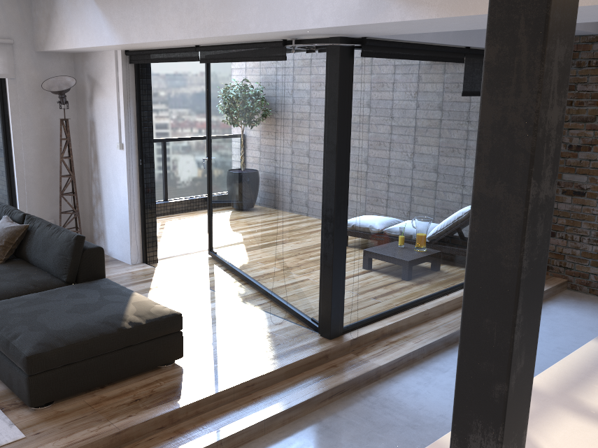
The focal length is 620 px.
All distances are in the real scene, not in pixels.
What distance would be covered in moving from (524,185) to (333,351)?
3.42 metres

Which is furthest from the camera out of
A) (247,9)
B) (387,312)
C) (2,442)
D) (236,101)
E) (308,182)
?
(236,101)

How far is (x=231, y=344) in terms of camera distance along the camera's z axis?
4256mm

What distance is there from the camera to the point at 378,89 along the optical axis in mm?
4348

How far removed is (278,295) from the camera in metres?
5.15

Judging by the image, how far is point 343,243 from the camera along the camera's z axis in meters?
4.30

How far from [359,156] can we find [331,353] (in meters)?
1.38

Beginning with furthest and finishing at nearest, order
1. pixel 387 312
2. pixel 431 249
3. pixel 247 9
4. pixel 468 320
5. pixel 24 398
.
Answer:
pixel 431 249 > pixel 387 312 > pixel 247 9 > pixel 24 398 > pixel 468 320

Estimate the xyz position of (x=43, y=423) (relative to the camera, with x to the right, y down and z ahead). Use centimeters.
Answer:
(-135, 105, 320)

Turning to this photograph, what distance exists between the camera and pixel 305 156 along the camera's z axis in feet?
14.8

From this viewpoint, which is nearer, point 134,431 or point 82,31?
point 134,431

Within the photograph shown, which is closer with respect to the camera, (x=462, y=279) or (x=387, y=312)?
(x=387, y=312)

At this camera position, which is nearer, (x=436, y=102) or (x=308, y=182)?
(x=308, y=182)

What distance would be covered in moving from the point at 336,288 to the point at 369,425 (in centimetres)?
102

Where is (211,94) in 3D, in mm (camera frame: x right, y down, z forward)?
(-868, -1283, 6160)

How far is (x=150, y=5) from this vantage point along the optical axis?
453 centimetres

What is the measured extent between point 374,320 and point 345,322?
1.07ft

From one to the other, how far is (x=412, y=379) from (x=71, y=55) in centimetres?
467

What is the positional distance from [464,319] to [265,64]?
420cm

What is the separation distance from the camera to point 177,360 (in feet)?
13.1

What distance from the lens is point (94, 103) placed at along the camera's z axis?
20.3 ft

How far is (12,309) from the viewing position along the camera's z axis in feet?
12.4

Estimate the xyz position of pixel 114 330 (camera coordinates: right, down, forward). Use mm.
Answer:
(-1080, 622, 3576)
